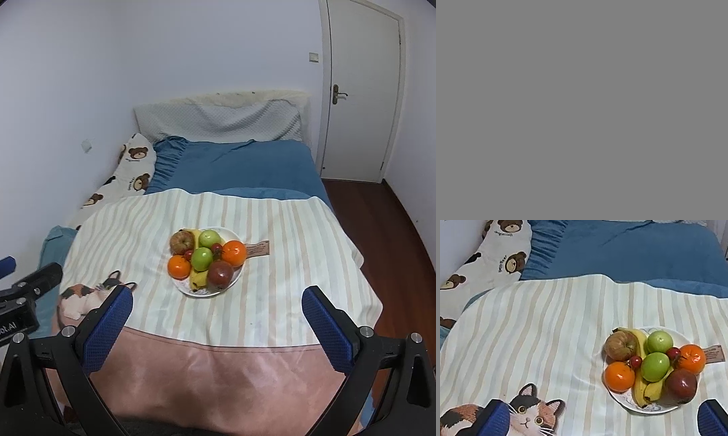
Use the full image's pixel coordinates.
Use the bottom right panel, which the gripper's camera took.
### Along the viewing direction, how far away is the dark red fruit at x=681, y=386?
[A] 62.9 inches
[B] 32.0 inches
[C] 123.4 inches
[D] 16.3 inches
D

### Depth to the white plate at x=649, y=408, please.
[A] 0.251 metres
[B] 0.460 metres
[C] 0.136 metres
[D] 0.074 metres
B

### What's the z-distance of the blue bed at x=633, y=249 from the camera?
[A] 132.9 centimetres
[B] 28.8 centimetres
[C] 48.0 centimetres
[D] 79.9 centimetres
A

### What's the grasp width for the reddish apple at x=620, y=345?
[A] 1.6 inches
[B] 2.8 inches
B

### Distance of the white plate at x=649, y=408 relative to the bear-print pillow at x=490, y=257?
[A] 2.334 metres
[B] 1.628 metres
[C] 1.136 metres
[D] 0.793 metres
C

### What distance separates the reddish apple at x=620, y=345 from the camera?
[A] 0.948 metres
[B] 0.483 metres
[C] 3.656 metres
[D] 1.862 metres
B

